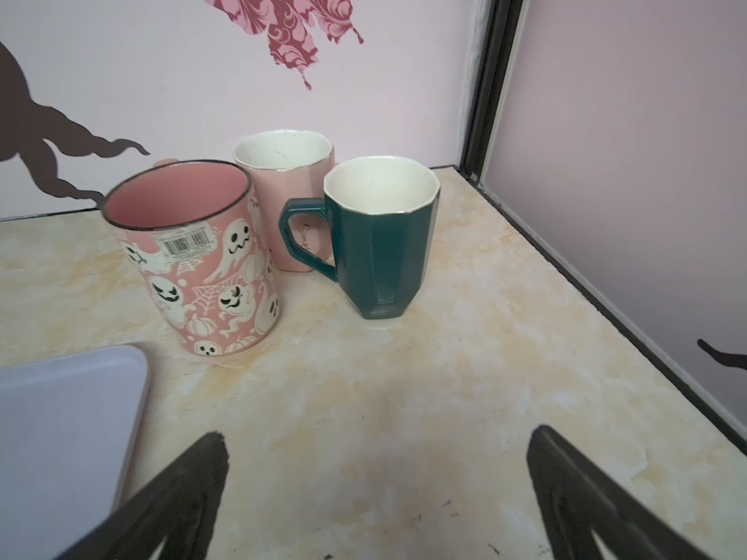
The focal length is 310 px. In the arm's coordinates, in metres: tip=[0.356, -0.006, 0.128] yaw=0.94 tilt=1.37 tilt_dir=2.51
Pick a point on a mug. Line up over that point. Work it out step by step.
Mug: pixel (397, 216)
Spot straight below the gripper: (380, 556)
Offset right in the picture ~ 0.011 m
Offset up in the picture ~ 0.141 m
Picture right, in the arm's axes = (cos(yaw), sin(yaw)) = (cos(0.94), sin(0.94)) = (0.590, 0.808)
Picture up, in the arm's axes = (-sin(yaw), cos(yaw)) = (-0.808, 0.590)
Move = offset right * picture right + offset up * picture up = 0.011 * (0.590, 0.808) + 0.141 * (-0.808, 0.590) = (-0.107, 0.092) m
Goal = tip + move = (0.356, -0.006) + (-0.107, 0.092) = (0.249, 0.086) m
Distance to move = sqrt((-0.107)**2 + 0.092**2) = 0.141 m
Lined up to begin with (within 0.02 m)? 0.141 >= 0.02, so no
